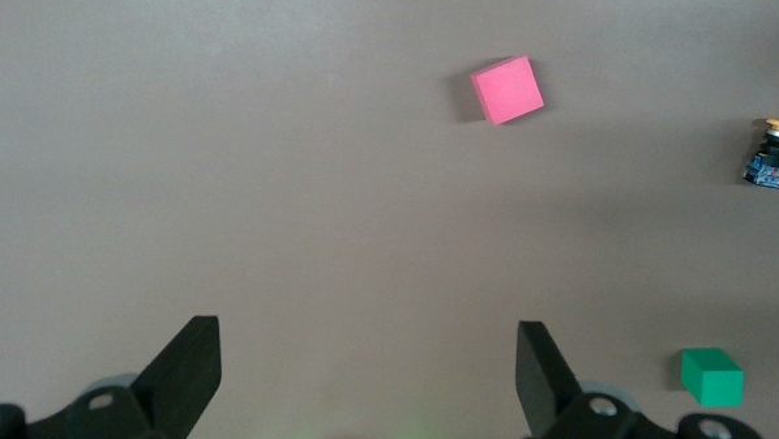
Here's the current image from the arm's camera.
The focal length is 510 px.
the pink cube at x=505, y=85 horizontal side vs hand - right
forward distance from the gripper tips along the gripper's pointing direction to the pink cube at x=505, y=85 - 40.4 cm
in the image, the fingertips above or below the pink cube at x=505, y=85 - below
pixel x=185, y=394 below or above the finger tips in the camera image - below
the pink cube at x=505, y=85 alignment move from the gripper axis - 12.5 cm right; 10.6 cm up
